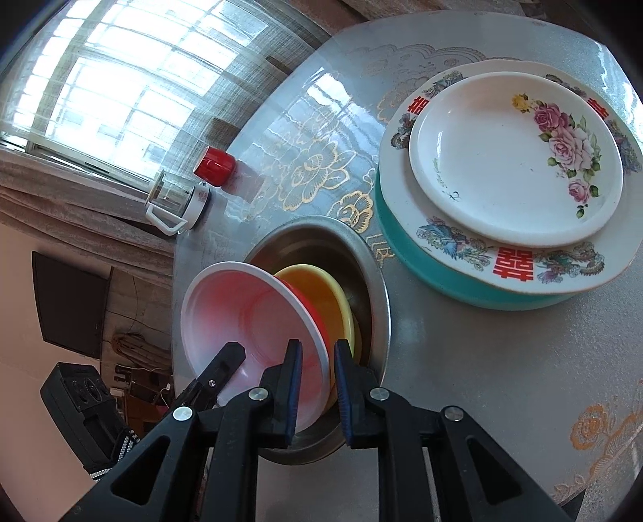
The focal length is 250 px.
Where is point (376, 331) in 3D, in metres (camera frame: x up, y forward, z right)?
(-0.024, 0.109, 0.028)

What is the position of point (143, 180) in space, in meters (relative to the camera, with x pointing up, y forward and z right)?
(0.463, 0.868, -0.797)

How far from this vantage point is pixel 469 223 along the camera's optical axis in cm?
10.3

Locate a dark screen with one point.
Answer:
[68, 304]

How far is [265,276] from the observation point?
0.121 m

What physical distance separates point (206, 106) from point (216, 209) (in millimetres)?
652

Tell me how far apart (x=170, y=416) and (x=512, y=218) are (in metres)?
0.180

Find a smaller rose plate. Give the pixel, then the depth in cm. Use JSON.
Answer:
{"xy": [502, 160], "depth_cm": 11.1}

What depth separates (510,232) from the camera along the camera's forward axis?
8.7cm

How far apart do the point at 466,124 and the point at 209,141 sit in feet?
3.577

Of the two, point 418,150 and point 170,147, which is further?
point 170,147

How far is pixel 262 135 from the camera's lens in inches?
19.25

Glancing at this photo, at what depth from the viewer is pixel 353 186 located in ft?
0.756

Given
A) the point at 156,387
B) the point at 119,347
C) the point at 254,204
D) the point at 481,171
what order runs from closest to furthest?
the point at 481,171 < the point at 254,204 < the point at 119,347 < the point at 156,387

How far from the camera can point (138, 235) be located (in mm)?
873

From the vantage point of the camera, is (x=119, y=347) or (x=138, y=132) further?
(x=119, y=347)

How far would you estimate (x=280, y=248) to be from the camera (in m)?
0.195

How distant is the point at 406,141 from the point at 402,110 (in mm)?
39

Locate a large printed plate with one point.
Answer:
(562, 269)

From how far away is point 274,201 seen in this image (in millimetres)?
333
